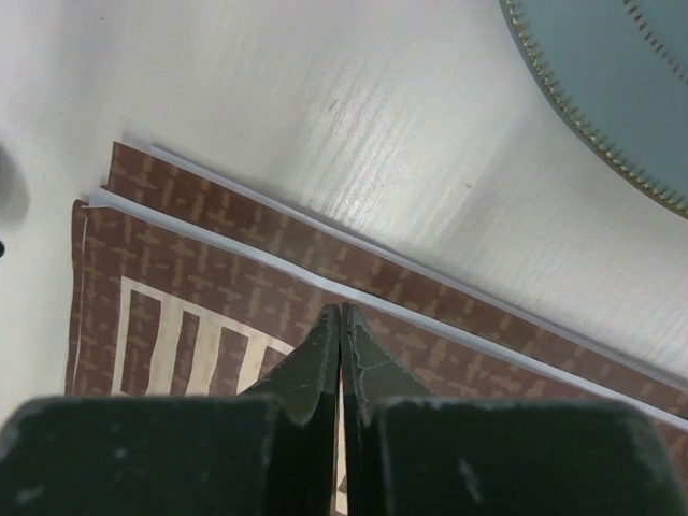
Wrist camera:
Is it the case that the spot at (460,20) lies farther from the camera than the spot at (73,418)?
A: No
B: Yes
B
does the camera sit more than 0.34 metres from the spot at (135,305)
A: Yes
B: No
B
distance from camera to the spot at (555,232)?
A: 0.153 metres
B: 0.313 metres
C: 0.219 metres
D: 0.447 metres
A
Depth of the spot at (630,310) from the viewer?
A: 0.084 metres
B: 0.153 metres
B
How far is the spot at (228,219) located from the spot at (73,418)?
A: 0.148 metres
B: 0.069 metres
A
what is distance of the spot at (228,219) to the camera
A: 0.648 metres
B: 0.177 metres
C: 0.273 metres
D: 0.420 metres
B
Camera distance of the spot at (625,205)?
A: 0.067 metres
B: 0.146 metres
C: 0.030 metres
B
